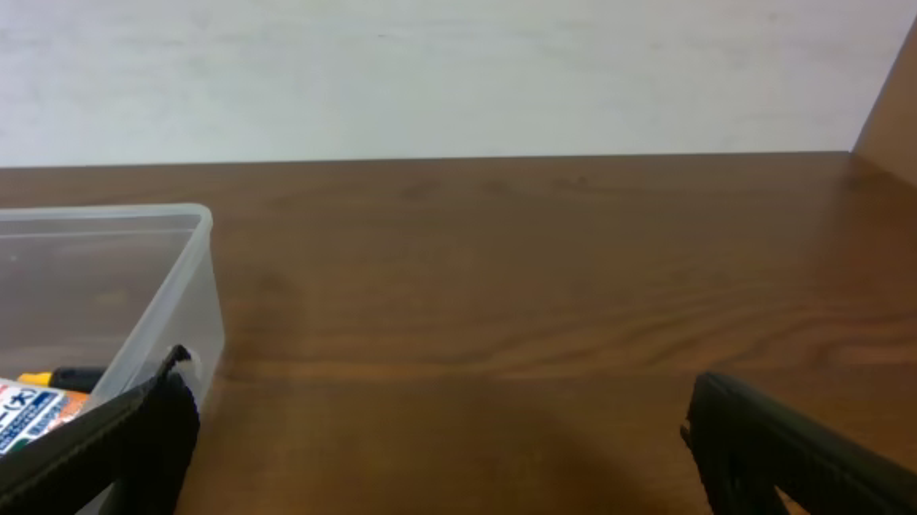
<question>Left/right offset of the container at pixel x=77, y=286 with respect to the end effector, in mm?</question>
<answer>The side offset from the fingertips to the container at pixel x=77, y=286 works out to 233 mm left.</answer>
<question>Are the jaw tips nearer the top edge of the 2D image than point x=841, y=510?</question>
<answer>Yes.</answer>
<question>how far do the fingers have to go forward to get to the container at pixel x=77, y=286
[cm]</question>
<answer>Looking down the gripper's axis, the fingertips are behind the container at pixel x=77, y=286 by 20.9 cm.</answer>
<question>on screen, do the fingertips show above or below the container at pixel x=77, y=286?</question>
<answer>The fingertips appear below the container at pixel x=77, y=286 in the shot.</answer>
